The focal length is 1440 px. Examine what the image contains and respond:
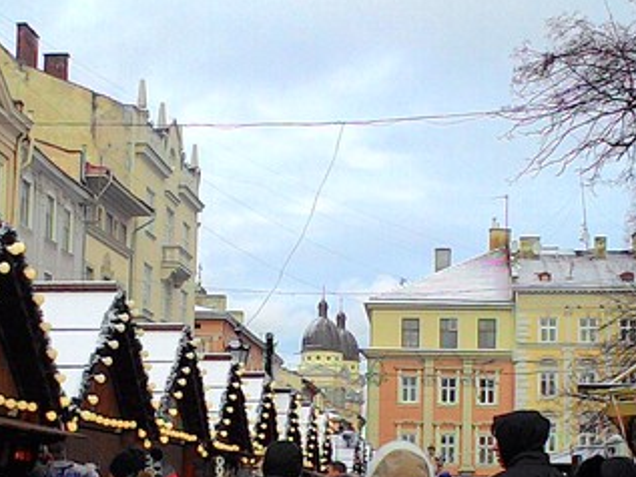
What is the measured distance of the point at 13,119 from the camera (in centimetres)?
4018

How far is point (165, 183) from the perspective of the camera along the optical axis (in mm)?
60525

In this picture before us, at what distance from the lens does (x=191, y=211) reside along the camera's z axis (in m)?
65.5

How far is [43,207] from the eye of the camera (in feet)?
143

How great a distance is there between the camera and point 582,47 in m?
19.2

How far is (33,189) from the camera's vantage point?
4267cm

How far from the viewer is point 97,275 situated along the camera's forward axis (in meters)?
49.9

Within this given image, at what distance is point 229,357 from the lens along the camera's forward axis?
2374cm

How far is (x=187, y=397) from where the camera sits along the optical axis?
18803 millimetres
